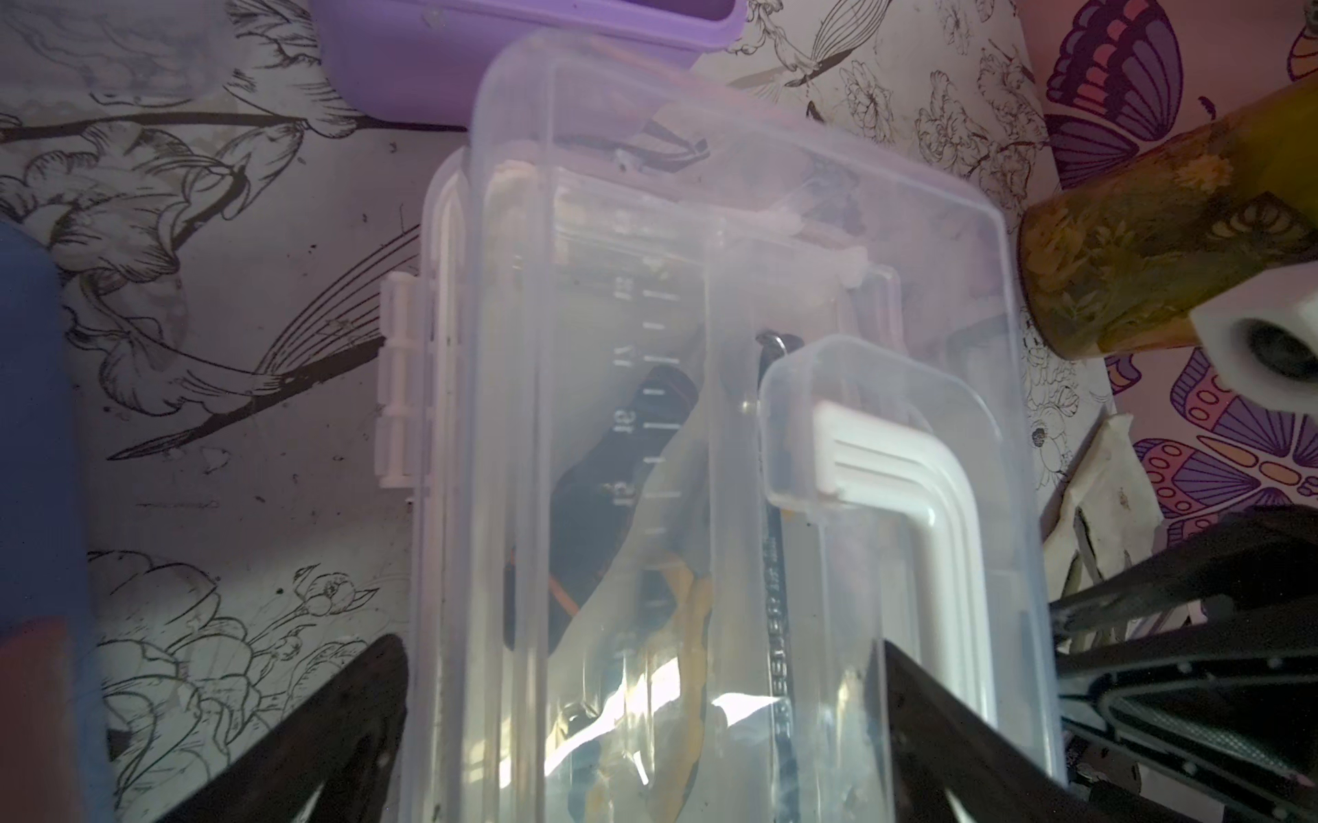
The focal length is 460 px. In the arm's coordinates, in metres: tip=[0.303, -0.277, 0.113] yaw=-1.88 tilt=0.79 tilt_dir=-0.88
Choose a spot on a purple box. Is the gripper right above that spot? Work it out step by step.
Purple box: pixel (405, 53)
Spot straight below the gripper: (514, 579)
Gap right in the image ~ -0.054 m
Gap up in the image ~ 0.164 m
Image right, in the arm's axes = (cos(yaw), sin(yaw)) = (cos(-1.88), sin(-1.88)) = (-0.304, -0.953)
Image up, in the arm's axes = (-sin(yaw), cos(yaw)) = (0.953, -0.304)
Move = gap right * image right + gap up * image up = -0.054 * (-0.304, -0.953) + 0.164 * (0.953, -0.304) = (0.173, 0.002) m
Target = tip + move = (0.303, -0.277) + (0.173, 0.002) = (0.476, -0.275) m
Length of the move = sqrt(0.173**2 + 0.002**2) = 0.173 m
Lined up (within 0.02 m)? 0.173 >= 0.02, so no
